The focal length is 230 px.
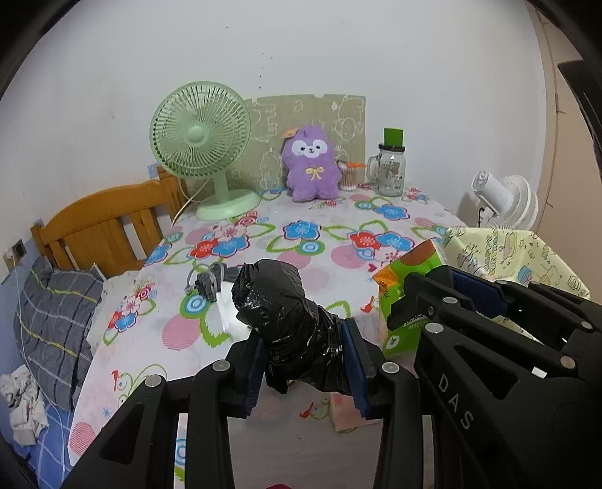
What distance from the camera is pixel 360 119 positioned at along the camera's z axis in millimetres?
581

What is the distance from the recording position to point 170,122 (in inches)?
13.36

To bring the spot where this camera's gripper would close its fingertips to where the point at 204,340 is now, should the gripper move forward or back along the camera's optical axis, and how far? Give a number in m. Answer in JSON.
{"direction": "forward", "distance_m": 0.113}

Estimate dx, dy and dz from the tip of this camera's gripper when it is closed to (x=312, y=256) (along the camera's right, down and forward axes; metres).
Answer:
(0.014, -0.045, 0.240)

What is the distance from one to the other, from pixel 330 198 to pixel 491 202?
1.939ft

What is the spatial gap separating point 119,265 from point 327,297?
0.865m

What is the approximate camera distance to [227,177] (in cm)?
64.1

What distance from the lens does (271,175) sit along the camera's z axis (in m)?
0.657

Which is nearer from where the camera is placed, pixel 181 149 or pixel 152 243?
pixel 181 149

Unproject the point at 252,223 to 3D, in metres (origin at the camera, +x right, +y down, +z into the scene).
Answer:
(-0.109, -0.083, 0.484)

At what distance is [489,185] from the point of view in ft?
1.817

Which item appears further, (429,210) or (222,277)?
(429,210)

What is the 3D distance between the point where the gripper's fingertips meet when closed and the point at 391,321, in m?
0.058

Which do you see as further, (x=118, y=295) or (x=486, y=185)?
(x=486, y=185)

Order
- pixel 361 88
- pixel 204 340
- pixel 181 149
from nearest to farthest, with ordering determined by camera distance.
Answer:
pixel 204 340 < pixel 181 149 < pixel 361 88

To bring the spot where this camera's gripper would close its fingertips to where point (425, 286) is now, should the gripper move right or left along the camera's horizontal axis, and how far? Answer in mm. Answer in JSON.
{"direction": "right", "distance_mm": 66}

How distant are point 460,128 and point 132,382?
3.525 ft

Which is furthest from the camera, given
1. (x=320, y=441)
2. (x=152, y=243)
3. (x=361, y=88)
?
(x=152, y=243)

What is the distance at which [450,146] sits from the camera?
2.078 ft

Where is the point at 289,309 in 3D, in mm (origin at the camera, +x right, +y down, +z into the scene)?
(-6, 19, 94)

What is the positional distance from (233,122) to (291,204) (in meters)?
0.247

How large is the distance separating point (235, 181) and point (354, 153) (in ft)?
1.227

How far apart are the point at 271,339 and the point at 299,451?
0.437 ft

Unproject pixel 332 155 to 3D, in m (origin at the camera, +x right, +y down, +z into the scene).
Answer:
(0.076, -0.282, 0.561)

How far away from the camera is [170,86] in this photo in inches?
17.25

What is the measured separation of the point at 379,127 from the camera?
0.598 meters

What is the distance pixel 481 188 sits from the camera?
1.918ft
